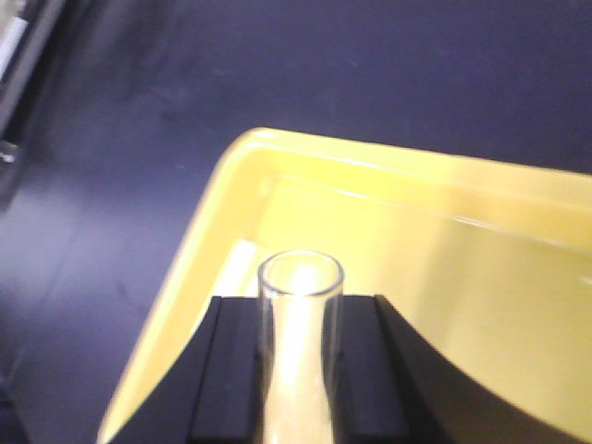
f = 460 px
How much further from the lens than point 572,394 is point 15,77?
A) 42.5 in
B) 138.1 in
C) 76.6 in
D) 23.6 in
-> D
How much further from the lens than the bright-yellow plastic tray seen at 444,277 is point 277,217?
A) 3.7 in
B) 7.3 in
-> A
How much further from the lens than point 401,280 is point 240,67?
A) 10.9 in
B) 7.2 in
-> B
